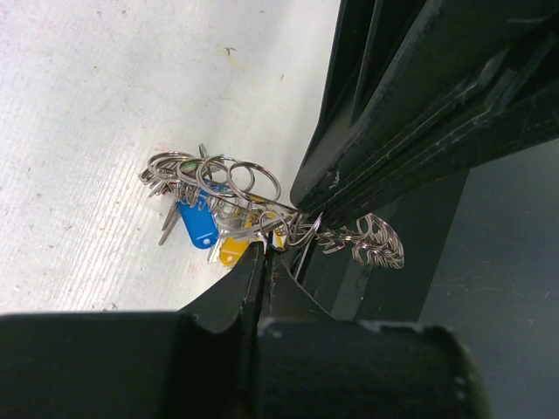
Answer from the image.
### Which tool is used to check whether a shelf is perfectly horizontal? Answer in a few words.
A spirit level

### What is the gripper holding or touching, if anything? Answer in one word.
Keys

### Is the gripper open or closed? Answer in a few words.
Mostly closed

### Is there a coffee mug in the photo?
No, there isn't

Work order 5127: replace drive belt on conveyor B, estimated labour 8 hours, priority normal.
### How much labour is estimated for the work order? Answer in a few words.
8 hours

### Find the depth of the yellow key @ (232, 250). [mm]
289 mm

